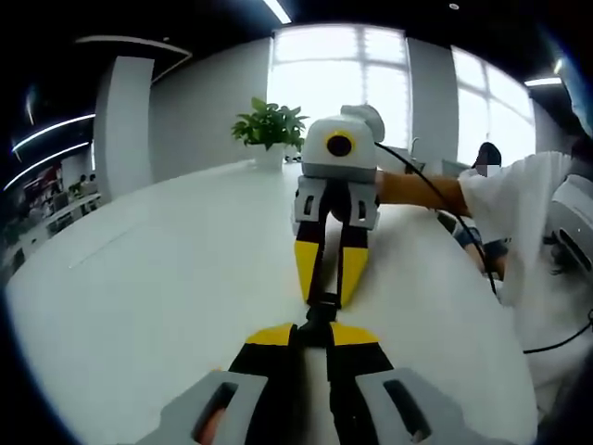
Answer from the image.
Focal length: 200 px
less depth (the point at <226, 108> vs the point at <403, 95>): the point at <403, 95>
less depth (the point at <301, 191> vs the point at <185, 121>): the point at <301, 191>
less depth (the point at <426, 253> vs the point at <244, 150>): the point at <426, 253>
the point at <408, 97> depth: 1.70 metres
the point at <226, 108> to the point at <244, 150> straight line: 0.71 metres
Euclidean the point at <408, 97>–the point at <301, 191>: 2.53 metres
